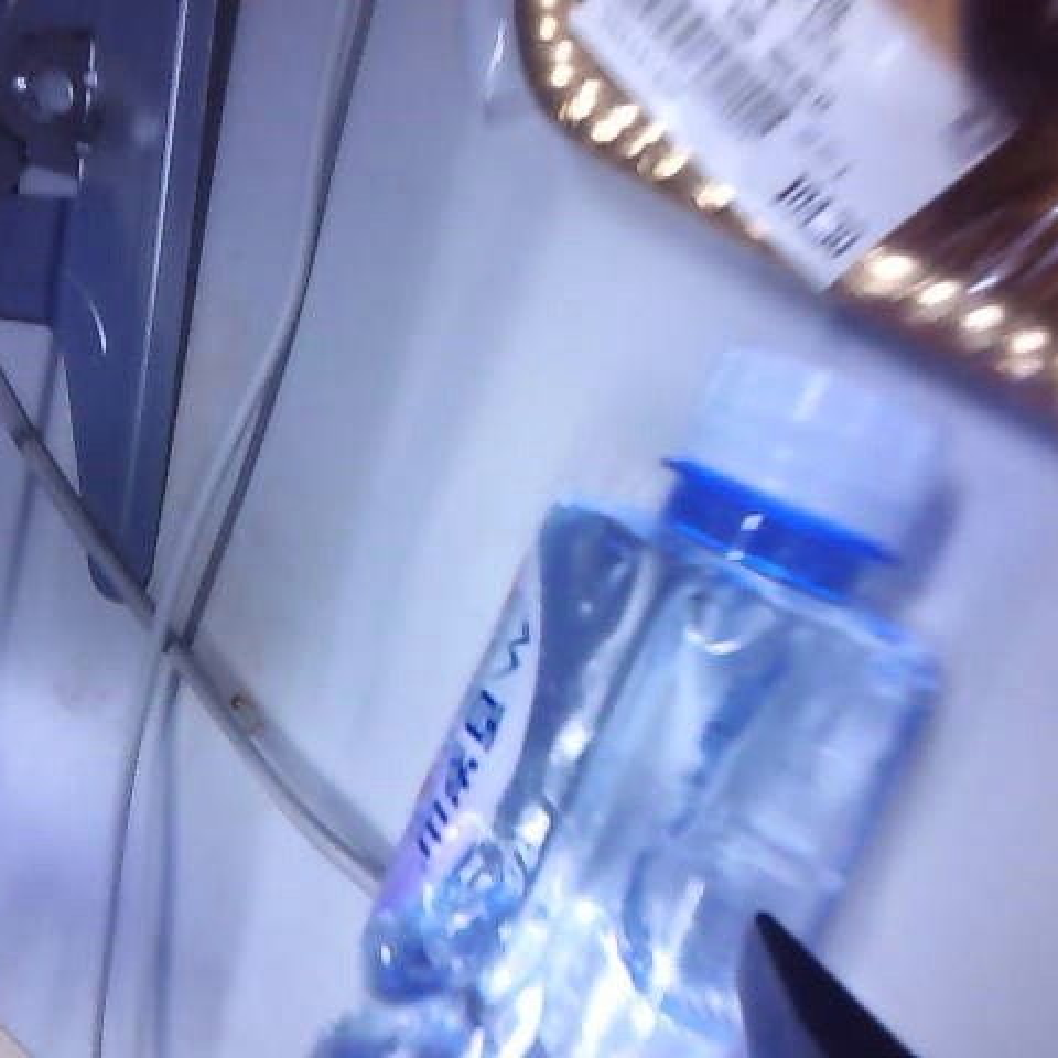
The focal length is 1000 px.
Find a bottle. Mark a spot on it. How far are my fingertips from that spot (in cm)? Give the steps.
Where the fingertips would meet: at (359, 916), depth ≈ 9.6 cm
Bottle: at (693, 710), depth ≈ 14.3 cm
Ahead = object depth - fingertip depth = 14.3 - 9.6 = 4.7 cm
Right of the fingertips ≈ 4.3 cm
Down from the fingertips ≈ -1.1 cm
Total distance = √(ahead² + right² + down²) = √(4.7² + 4.3² + (-1.1)²) = 6.5 cm
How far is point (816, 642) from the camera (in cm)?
14.0
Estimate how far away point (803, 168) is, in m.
0.147
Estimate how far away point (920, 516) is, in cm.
15.2
